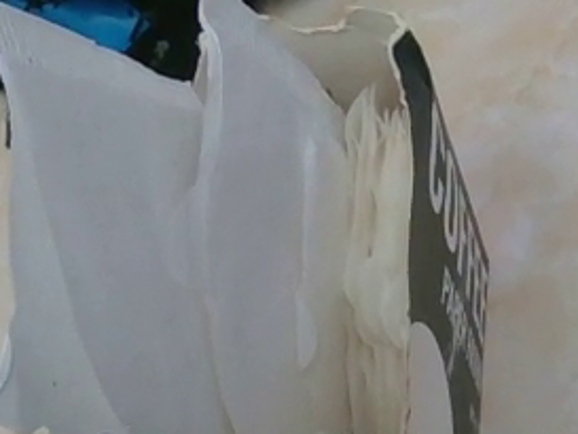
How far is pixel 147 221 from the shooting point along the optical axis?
15.5cm

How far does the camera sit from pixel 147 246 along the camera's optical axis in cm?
15.4

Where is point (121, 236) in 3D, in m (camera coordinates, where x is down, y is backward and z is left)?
(0.003, -0.150, 0.028)

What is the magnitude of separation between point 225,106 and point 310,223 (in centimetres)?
3.8

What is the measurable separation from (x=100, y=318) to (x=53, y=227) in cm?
1.7

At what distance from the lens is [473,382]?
0.922 ft

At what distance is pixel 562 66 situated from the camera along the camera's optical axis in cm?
35.4

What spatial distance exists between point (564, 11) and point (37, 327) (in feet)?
0.930

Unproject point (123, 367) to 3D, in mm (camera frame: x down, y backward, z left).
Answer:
(25, -149, 27)

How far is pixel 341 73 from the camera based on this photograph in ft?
0.772

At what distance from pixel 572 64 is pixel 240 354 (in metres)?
0.232

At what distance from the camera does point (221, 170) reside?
167 millimetres

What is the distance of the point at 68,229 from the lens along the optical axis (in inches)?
5.60

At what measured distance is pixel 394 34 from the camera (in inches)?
8.61

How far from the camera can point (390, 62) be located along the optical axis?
21.7cm

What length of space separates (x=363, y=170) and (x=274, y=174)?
0.043 meters

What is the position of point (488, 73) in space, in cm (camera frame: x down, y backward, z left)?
(-5.4, -36.4, -7.6)
